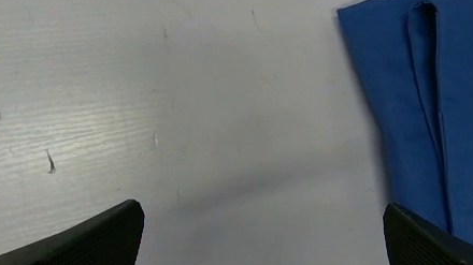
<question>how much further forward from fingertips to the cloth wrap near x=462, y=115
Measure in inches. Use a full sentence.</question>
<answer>Depth-wise, along the approach, the cloth wrap near x=462, y=115 lies in front of the fingers by 5.6 inches.</answer>
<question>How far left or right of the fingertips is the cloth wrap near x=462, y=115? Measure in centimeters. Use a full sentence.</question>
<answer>The arm's lateral step to align the jaws with the cloth wrap near x=462, y=115 is 14.1 centimeters to the right.</answer>
